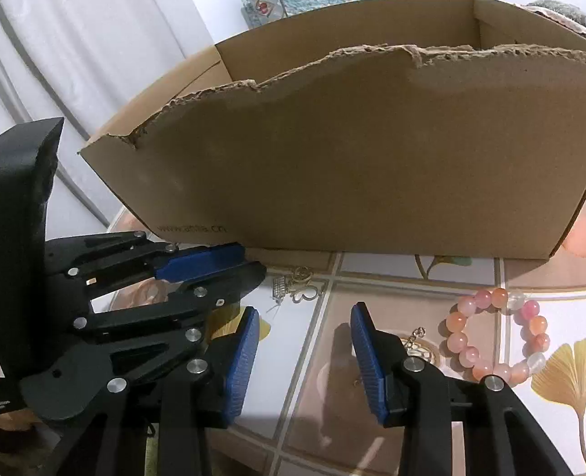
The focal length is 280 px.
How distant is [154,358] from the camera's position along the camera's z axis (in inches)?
3.58

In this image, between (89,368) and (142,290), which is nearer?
(89,368)

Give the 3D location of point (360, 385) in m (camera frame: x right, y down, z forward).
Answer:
(0.032, 0.069, 0.116)

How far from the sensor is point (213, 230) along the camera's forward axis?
189mm

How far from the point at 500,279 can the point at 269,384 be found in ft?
0.444

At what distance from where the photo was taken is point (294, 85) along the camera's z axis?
0.276 ft

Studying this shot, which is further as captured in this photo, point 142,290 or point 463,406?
point 142,290

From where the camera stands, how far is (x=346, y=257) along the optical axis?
0.162m

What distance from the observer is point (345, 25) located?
0.728 feet

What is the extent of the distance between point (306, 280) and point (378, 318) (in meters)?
0.048

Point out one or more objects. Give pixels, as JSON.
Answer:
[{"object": "table", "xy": [555, 272]}, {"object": "pink bead bracelet", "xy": [499, 333]}]

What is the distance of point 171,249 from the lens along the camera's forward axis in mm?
156

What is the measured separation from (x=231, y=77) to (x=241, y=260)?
0.836ft

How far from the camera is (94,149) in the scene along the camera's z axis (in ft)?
0.474

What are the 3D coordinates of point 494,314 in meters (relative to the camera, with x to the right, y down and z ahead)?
(0.100, 0.037, 0.108)

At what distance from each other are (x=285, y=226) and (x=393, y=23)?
23.5 centimetres

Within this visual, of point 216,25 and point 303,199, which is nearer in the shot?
point 303,199

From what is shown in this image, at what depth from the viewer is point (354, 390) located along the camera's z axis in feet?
0.380
